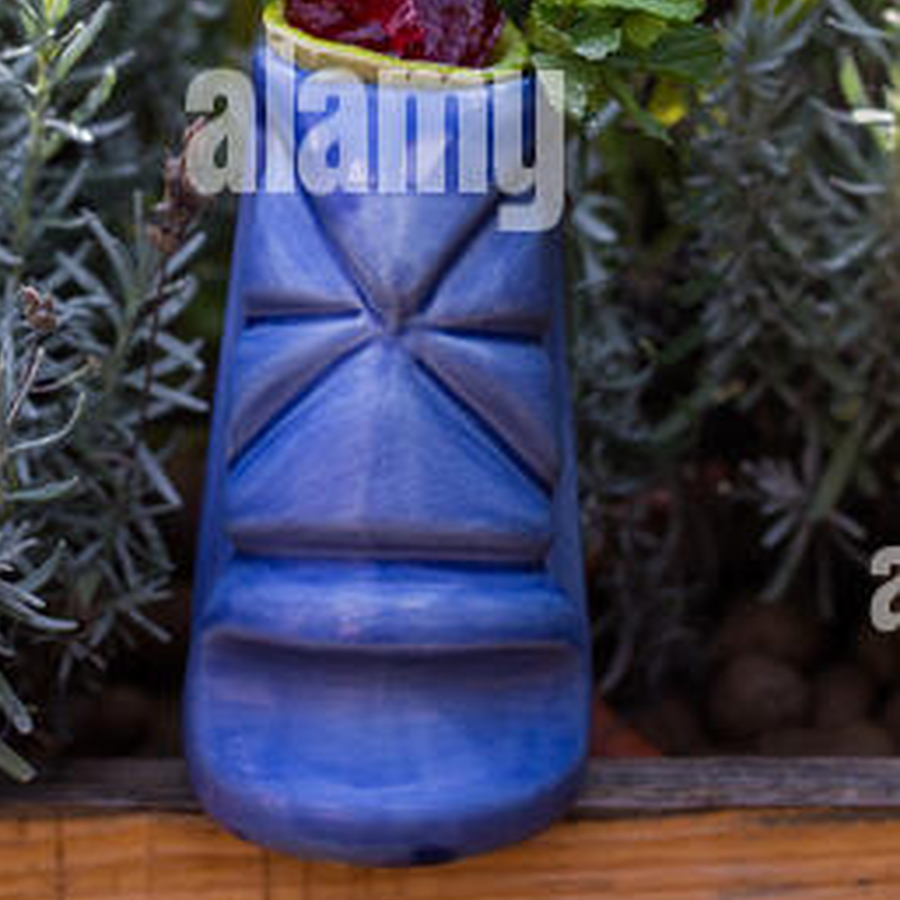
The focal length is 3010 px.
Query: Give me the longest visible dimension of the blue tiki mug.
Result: Around 16 cm, longest side.
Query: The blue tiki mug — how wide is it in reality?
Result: 8 cm or so.
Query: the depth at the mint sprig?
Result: Estimated at 65 cm.
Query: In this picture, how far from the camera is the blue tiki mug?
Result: 63 cm, roughly.
